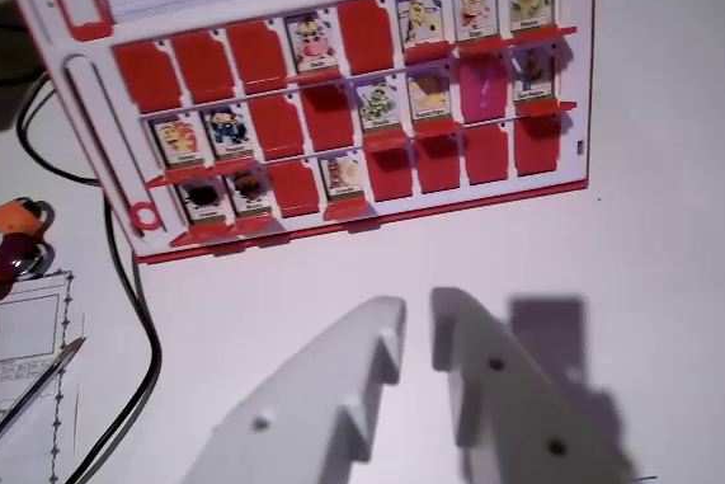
Input: I'd like the distance from the camera to the seventh card. In millimetres, please. Say it as you would aloud.
Output: Two hundred sixty-one millimetres
Input: I'd like the distance from the camera to the pen. In millimetres, please. Say it as you would aloud.
Output: Two hundred eighty-five millimetres
Input: I'd like the distance from the camera to the red game board. In millimetres, please. Say it as you would aloud.
Output: Two hundred sixty-one millimetres
Input: I'd like the distance from the camera to the bare white table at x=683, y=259. In millimetres, please. Say it as you would aloud.
Output: Two hundred seventy-seven millimetres
